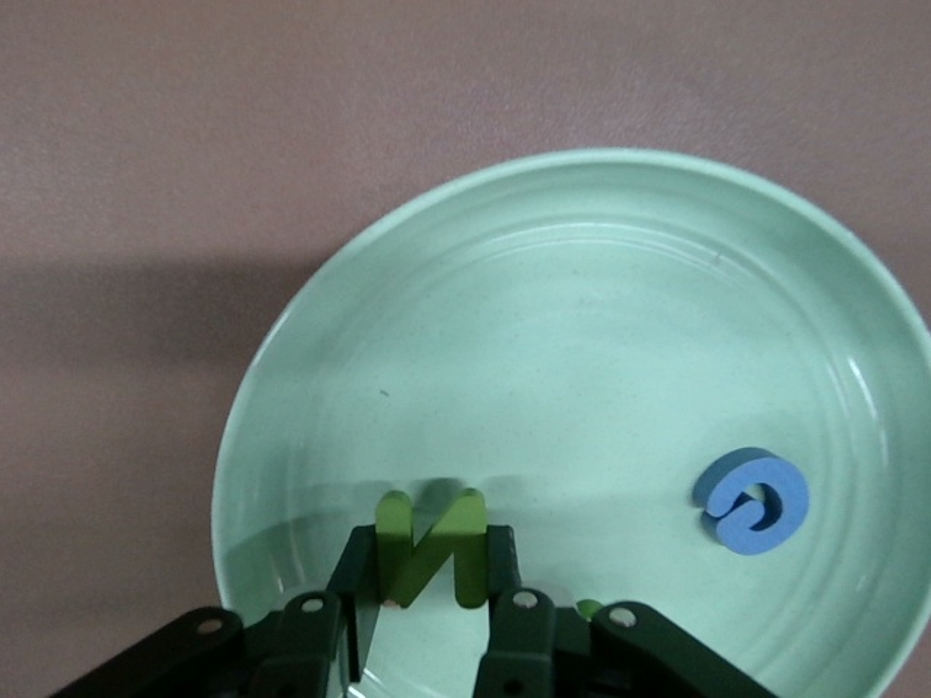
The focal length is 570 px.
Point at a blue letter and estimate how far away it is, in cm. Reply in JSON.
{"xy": [752, 502], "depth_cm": 16.4}
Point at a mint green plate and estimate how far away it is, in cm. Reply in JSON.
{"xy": [611, 322], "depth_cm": 15.7}
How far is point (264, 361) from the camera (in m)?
0.142
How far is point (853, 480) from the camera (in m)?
0.161
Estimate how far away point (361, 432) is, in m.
0.159
